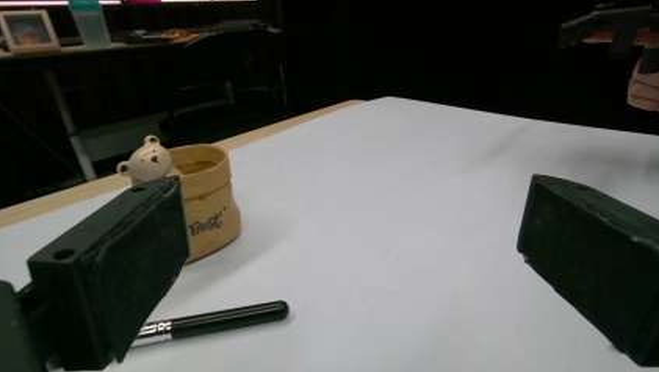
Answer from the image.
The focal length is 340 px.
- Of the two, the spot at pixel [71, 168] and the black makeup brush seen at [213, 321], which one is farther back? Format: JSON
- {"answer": "spot at pixel [71, 168]"}
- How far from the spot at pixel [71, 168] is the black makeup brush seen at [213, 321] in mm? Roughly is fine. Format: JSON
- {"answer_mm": 1905}
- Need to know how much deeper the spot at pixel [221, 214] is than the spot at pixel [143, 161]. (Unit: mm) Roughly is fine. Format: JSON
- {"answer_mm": 52}
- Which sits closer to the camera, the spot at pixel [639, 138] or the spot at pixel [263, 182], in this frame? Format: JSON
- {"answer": "spot at pixel [263, 182]"}
